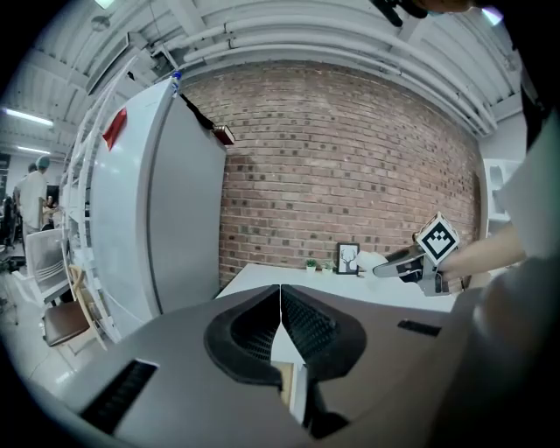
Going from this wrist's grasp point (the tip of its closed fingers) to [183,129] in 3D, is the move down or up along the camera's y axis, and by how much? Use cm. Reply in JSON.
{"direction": "up", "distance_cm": 40.9}

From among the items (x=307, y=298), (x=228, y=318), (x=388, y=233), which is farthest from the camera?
(x=388, y=233)

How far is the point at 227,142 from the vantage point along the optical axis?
0.682 m

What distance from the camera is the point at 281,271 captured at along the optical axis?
77.2 cm

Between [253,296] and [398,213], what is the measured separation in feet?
3.655

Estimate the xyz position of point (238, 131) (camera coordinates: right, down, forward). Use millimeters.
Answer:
(-283, -647, 809)

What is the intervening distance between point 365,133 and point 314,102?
429 mm

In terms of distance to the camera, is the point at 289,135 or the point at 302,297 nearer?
the point at 302,297

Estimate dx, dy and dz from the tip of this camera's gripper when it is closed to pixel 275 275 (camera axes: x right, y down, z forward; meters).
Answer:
(-0.027, 0.246, 0.616)

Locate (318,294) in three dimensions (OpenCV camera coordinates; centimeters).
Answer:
(2.8, 5.0, 8.3)

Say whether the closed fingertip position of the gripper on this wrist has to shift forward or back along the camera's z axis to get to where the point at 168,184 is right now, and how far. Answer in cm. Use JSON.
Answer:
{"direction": "forward", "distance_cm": 25.9}

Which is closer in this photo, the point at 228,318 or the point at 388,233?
the point at 228,318

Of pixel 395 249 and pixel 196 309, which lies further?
pixel 395 249

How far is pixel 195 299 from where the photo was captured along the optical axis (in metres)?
0.541

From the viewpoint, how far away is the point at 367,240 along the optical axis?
788mm

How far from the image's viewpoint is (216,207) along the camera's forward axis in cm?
73.6

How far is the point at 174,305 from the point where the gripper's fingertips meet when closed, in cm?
57.4

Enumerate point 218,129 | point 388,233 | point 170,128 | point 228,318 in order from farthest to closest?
point 388,233, point 218,129, point 170,128, point 228,318

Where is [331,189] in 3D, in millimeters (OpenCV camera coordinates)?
(333, -212, 789)

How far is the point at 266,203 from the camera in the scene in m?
0.827

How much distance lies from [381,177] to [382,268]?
2.678ft

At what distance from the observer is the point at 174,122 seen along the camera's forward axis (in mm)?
322

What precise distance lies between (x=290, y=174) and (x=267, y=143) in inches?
10.62

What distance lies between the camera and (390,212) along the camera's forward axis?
2.502 ft

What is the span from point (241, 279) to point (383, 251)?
94.7 cm

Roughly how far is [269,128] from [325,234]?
804 millimetres

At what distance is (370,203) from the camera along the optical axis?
30.41 inches
